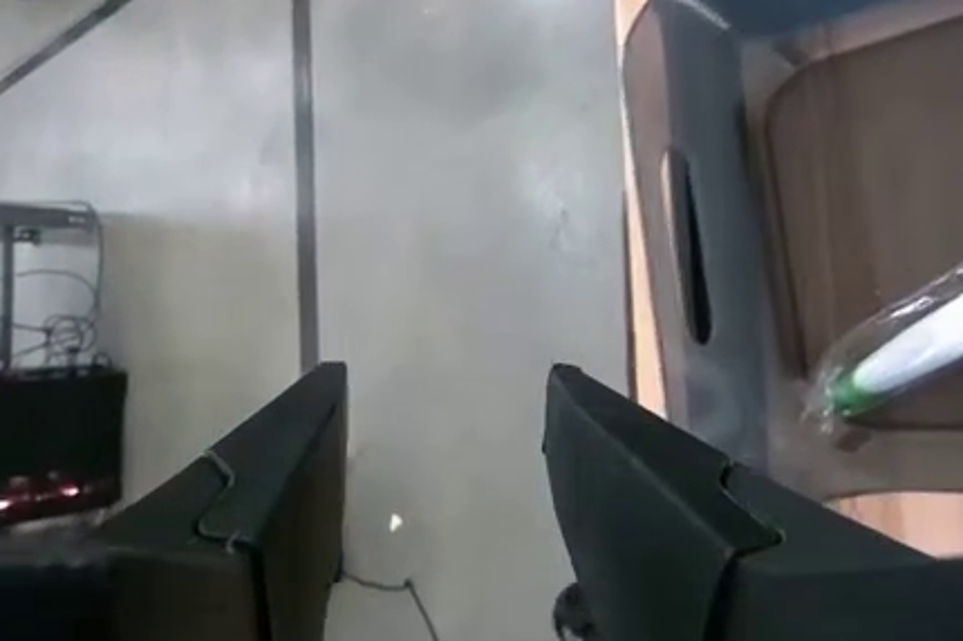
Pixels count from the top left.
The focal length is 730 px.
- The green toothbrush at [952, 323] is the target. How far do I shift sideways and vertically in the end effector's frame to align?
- 14.6 centimeters to the right; 2.6 centimeters down.
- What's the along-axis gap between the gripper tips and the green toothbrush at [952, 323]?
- 8.9 centimeters.
